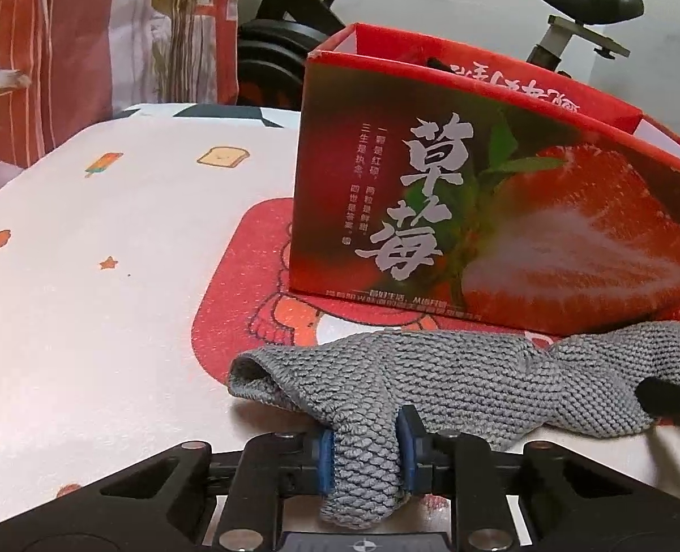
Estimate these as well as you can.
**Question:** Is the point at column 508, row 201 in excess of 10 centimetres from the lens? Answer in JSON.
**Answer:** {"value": true}

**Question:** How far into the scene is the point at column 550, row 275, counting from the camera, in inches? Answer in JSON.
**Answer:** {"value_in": 7.9}

